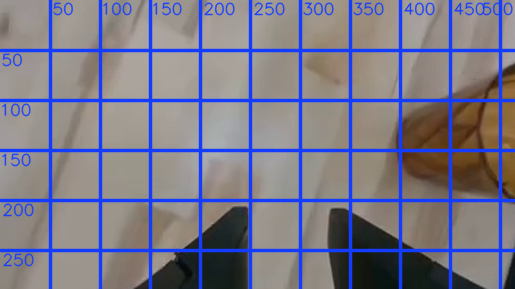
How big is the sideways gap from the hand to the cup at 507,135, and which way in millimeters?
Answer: right 150 millimetres
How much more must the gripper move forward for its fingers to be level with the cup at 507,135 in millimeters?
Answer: 154 millimetres
